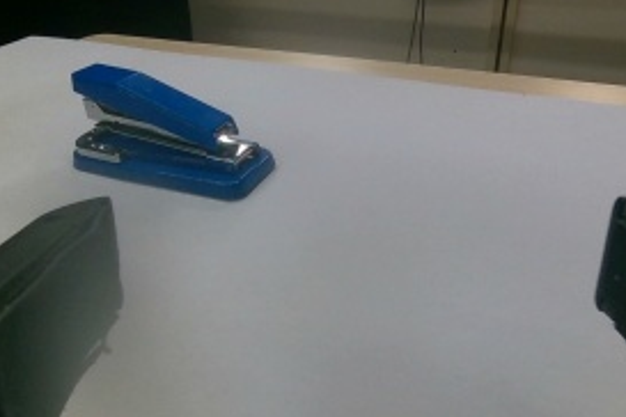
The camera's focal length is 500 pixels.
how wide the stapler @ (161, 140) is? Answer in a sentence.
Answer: The width of the stapler @ (161, 140) is 5.7 centimeters.
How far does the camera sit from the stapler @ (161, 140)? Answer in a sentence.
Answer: The camera is separated from the stapler @ (161, 140) by 30.7 centimeters.
